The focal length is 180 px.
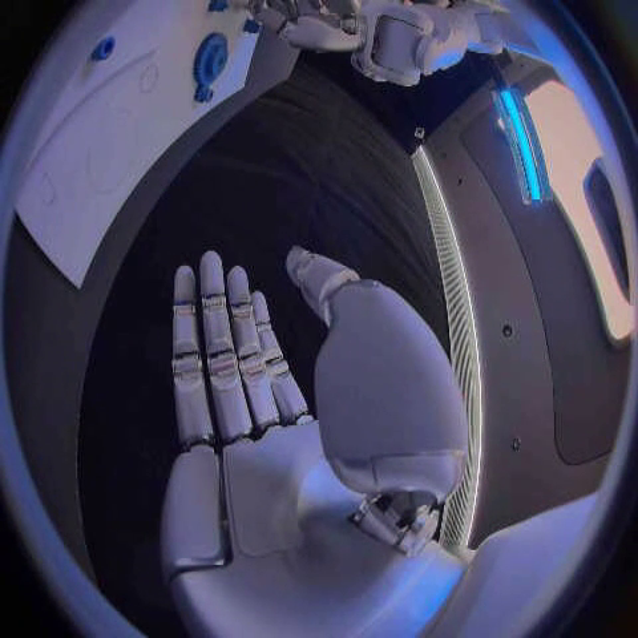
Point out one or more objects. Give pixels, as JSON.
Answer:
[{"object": "table", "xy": [307, 186]}, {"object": "task board", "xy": [93, 146]}]

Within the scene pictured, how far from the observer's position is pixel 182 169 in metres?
0.207

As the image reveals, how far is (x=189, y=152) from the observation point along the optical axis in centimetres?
19.9
